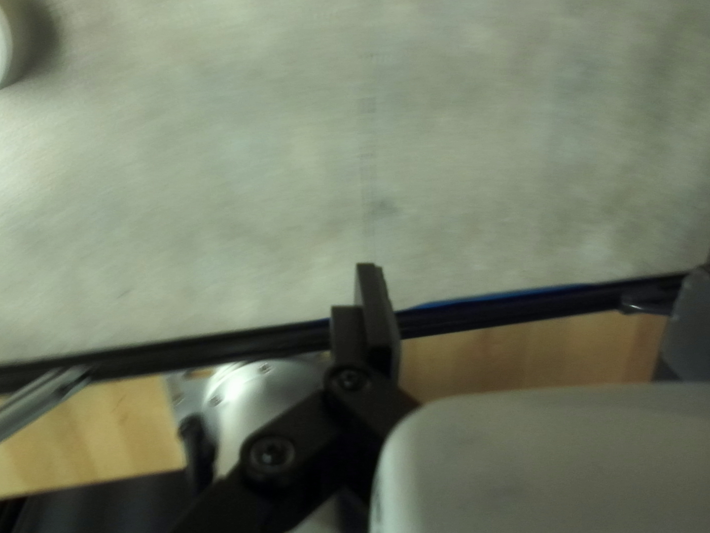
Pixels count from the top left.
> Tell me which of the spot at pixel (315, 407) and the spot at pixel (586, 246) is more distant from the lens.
The spot at pixel (586, 246)
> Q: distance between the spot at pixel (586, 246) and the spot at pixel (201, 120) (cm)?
33.2 centimeters
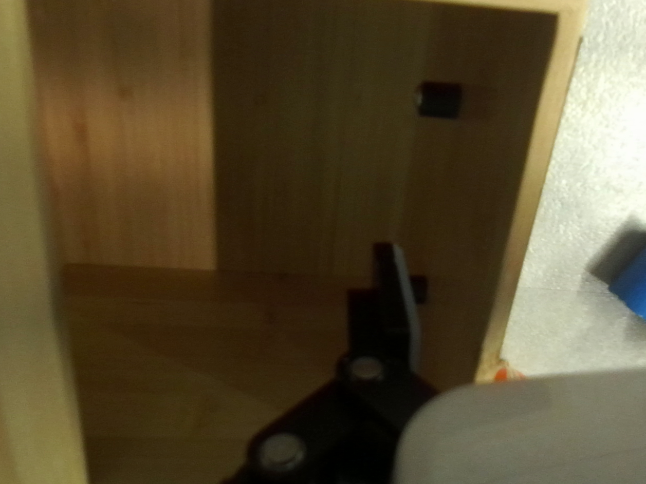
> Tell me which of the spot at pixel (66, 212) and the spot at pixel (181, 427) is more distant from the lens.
The spot at pixel (66, 212)
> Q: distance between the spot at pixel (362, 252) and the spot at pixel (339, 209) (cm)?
2.7 centimeters
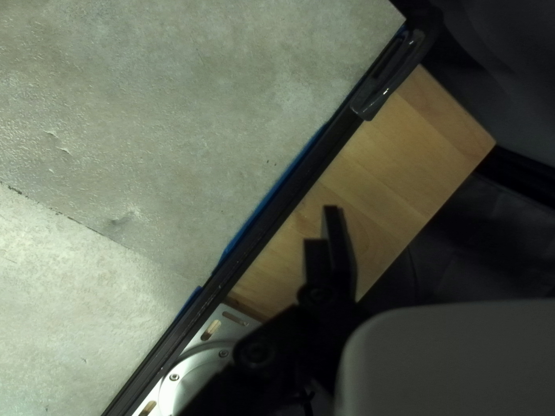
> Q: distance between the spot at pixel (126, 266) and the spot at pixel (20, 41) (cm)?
19.7 centimeters
